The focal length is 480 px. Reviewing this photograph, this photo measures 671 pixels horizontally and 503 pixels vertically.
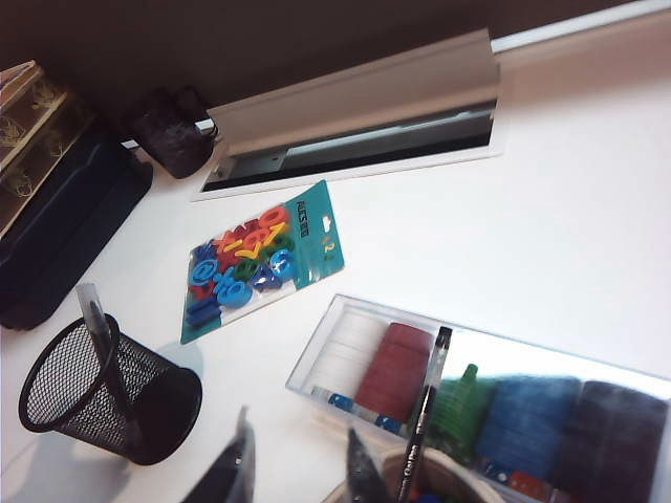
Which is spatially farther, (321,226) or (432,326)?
(321,226)

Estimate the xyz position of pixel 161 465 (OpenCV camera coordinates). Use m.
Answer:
(-0.142, 0.171, 0.378)

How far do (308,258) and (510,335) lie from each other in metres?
0.200

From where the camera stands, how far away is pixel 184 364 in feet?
1.435

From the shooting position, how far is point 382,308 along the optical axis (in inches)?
12.55

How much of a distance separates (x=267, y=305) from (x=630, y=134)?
323 millimetres

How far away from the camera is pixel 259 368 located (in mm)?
391

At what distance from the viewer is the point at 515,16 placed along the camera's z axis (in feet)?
1.481

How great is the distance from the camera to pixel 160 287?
20.87 inches

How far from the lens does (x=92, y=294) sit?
348 millimetres

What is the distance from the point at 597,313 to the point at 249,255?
306 mm

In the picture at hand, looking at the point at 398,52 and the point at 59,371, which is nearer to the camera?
the point at 59,371

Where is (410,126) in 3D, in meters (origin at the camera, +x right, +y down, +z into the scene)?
(0.072, -0.129, 0.497)

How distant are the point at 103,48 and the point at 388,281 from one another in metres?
0.514

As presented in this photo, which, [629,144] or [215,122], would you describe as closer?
[629,144]

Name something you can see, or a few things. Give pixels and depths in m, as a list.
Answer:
- pale-capped pen (98, 330): 0.350 m

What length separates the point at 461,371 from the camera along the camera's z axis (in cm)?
26.9

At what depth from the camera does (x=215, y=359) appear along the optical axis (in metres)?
0.421
